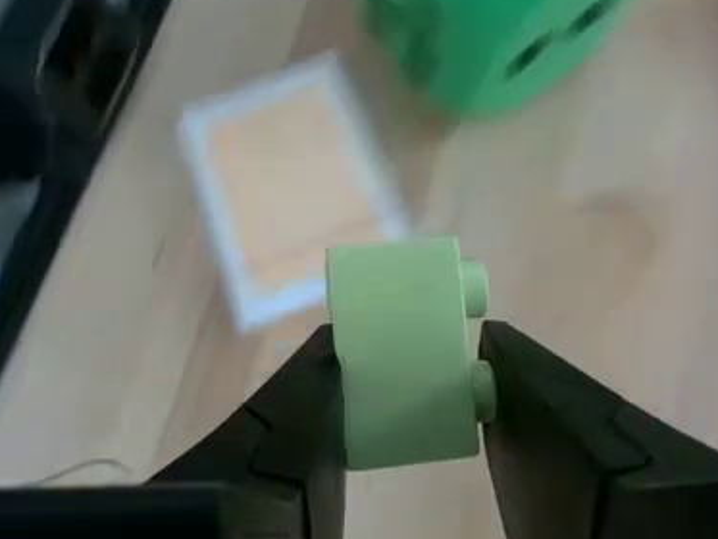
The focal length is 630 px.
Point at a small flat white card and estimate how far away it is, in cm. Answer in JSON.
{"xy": [287, 183], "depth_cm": 23.3}
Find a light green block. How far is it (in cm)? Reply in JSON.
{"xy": [405, 378], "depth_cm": 8.8}
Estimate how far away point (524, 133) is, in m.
0.250
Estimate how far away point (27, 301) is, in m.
0.250
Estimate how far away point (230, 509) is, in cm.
3.8
